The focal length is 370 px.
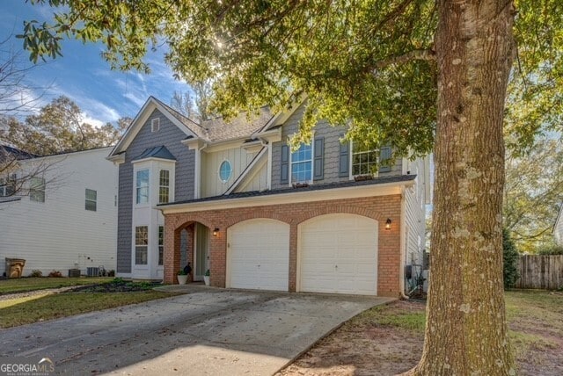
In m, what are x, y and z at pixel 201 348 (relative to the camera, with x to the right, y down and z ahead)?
(-1.17, 2.34, 5.39)

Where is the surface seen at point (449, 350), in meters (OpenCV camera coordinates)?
(1.51, 1.47, 3.32)

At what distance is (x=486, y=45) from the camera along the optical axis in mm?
3502

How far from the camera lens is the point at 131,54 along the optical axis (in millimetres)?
6430

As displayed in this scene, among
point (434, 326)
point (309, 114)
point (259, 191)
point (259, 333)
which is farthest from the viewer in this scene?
point (259, 191)

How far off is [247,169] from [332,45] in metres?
7.72

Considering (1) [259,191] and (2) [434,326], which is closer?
(2) [434,326]

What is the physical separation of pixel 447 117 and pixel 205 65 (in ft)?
15.3

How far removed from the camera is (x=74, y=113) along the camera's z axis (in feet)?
101

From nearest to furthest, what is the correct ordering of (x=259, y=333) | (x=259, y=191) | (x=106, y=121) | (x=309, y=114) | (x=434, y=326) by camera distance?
(x=434, y=326) → (x=259, y=333) → (x=309, y=114) → (x=259, y=191) → (x=106, y=121)

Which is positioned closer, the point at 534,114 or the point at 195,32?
the point at 195,32

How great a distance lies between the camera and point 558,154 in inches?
930

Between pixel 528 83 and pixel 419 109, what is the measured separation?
3029 millimetres

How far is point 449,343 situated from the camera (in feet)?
10.9

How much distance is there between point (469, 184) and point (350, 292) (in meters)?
7.53

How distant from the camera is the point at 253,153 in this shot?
1518 cm

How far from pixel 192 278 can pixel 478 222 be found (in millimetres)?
13392

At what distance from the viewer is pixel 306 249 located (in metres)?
11.3

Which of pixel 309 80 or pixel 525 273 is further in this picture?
pixel 525 273

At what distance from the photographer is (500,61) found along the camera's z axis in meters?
3.53

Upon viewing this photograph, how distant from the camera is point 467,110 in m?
3.47

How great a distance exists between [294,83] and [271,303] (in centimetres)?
522

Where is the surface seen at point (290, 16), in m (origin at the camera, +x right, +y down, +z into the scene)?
(0.17, -3.16, 6.80)
